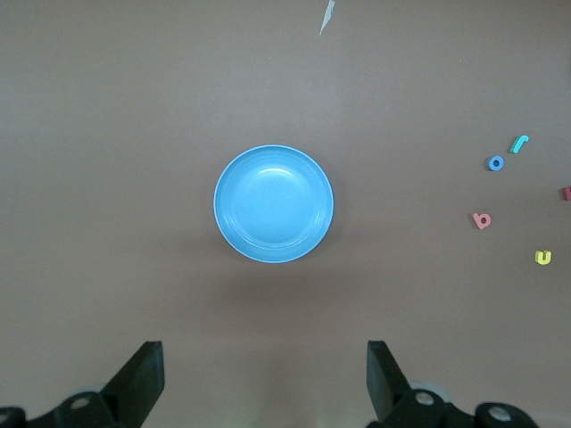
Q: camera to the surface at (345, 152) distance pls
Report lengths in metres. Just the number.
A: 0.584
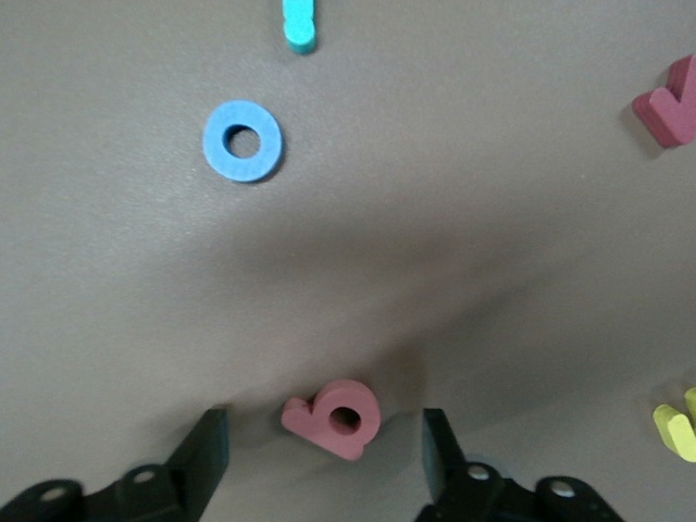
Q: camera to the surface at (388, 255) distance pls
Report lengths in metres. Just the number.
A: 0.149
